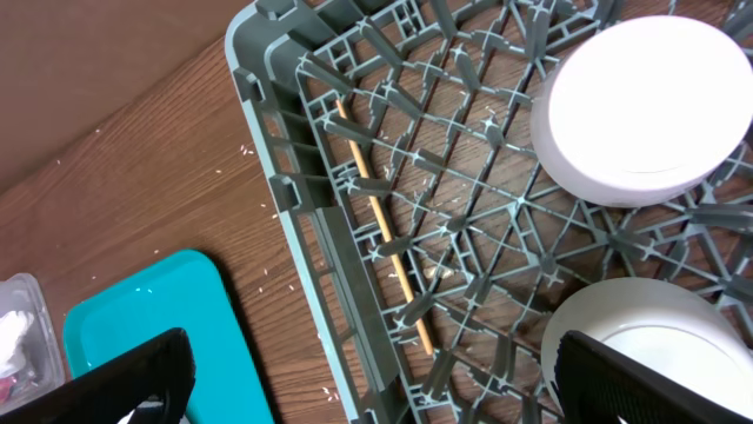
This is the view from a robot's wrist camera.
1. Is it necessary for the grey dish rack at (398,57) to move right to become aligned with the motionless gripper?
1) No
2) Yes
1) No
2. is the wooden stick at (341,107) to the right of the robot's gripper?
1) No
2) Yes
1) No
